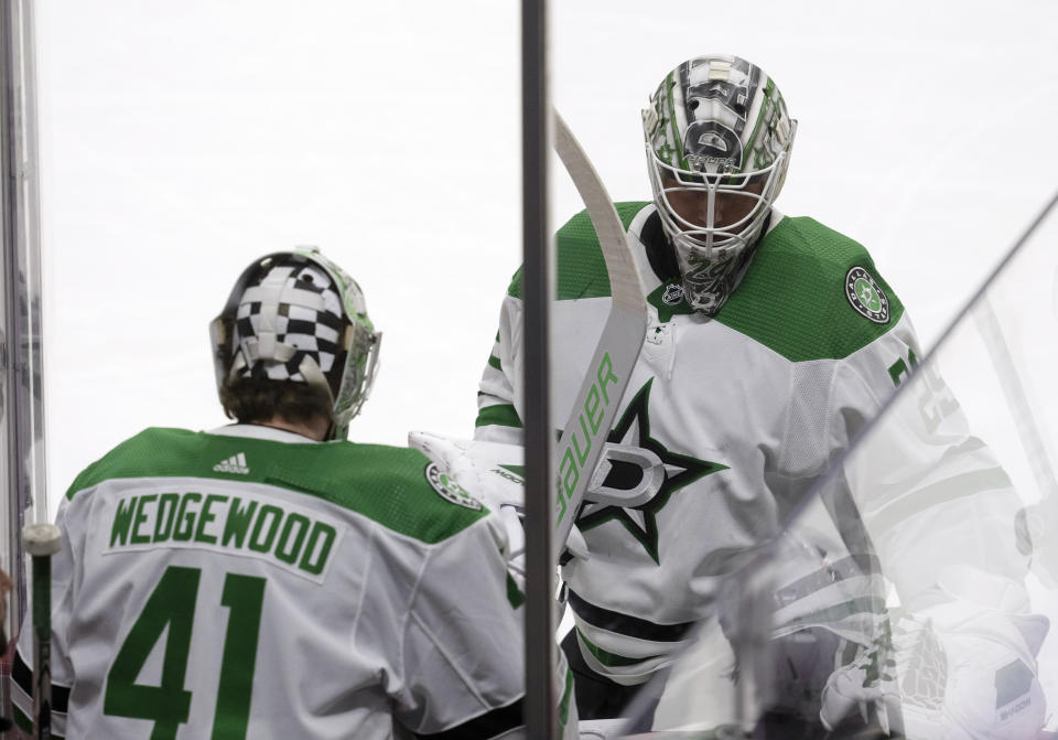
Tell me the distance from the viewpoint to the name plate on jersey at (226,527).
~2.46 metres
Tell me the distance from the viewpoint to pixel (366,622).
~2.47 metres
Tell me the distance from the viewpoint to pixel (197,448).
~2.53 metres
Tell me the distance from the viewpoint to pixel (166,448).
~2.55 metres
